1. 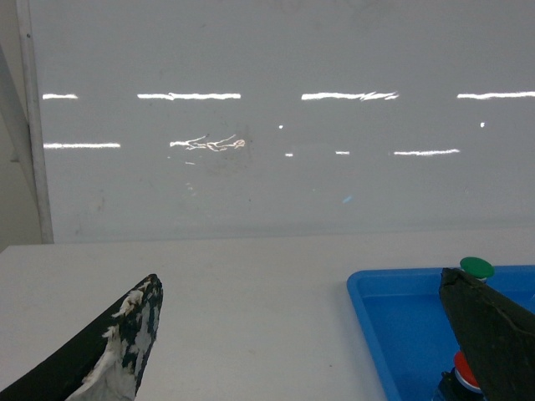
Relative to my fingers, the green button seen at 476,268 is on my right.
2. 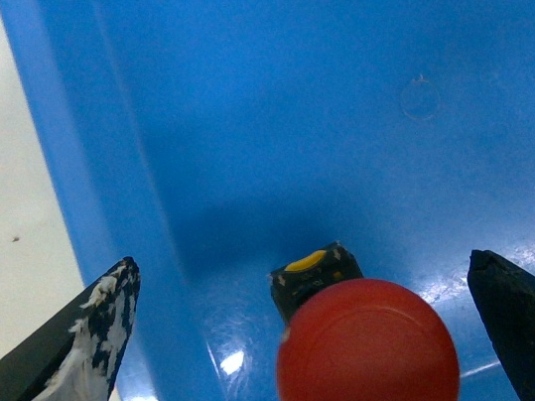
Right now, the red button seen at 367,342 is 1 in from the gripper tips.
